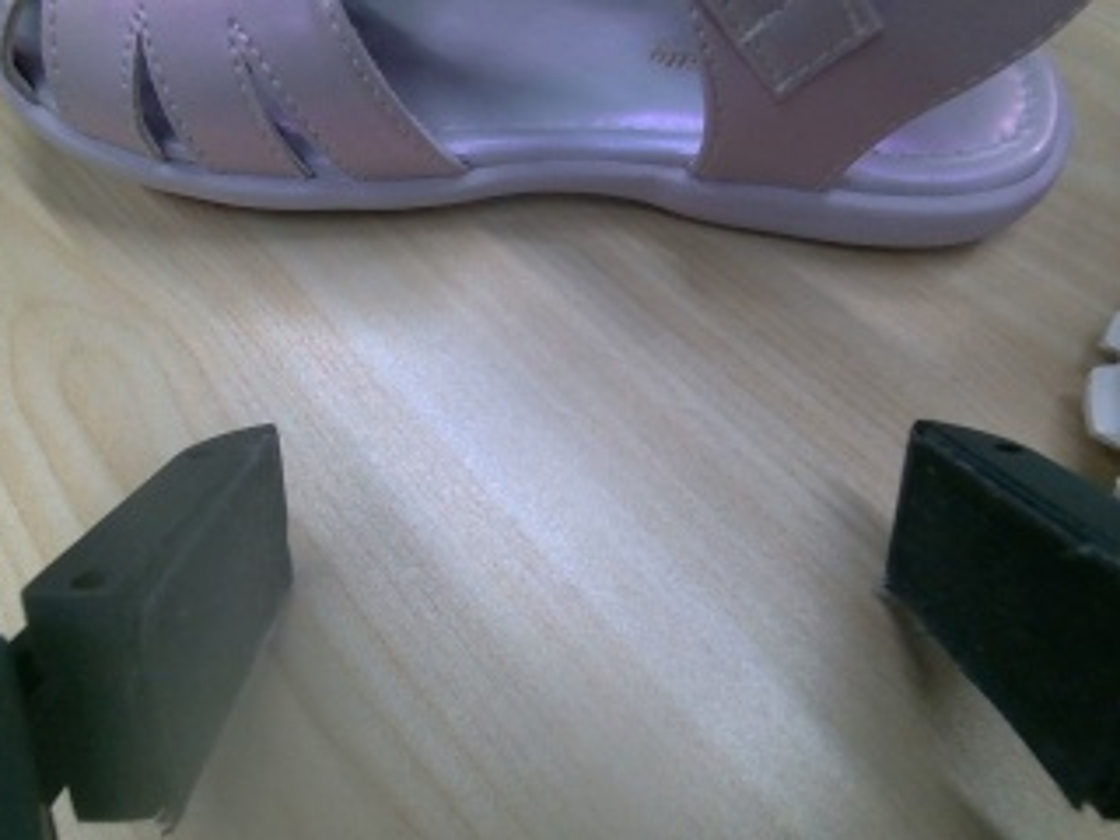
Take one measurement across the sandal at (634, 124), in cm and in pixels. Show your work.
Real size: about 16.8 cm
Endpoints: (33, 124), (1069, 124)
Size in pixels = 1069 - 33 = 1036 px
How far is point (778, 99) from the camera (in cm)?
10.1
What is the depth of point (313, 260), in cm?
12.9
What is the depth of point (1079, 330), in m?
0.118
